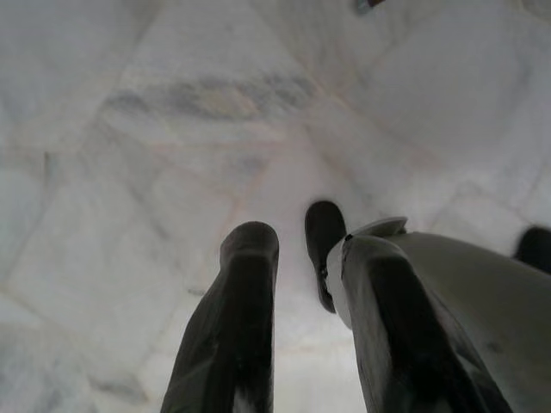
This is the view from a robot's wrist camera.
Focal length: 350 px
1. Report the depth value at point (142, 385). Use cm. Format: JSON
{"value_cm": 66.9}
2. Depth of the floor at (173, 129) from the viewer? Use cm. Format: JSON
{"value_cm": 64.9}
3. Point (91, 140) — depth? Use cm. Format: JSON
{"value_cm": 66.3}
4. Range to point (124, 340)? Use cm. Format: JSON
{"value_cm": 66.9}
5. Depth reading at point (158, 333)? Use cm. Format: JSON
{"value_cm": 66.4}
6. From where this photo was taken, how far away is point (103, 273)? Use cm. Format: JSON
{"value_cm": 66.9}
